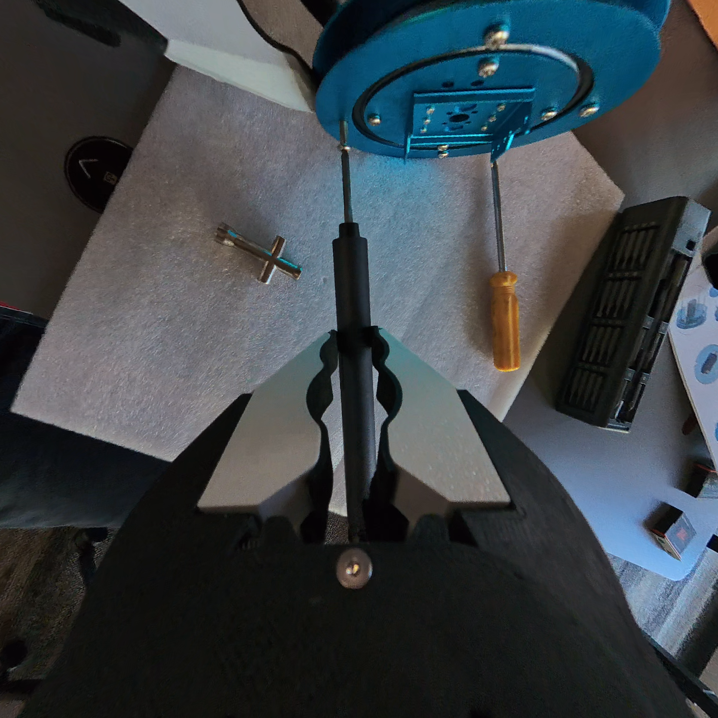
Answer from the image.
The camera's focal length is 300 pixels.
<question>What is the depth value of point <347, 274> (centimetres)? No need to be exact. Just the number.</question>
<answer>14</answer>
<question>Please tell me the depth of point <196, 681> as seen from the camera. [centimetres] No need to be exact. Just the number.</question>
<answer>4</answer>
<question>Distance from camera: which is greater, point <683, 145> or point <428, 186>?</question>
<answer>point <683, 145></answer>
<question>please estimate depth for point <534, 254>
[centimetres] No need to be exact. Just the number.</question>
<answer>22</answer>
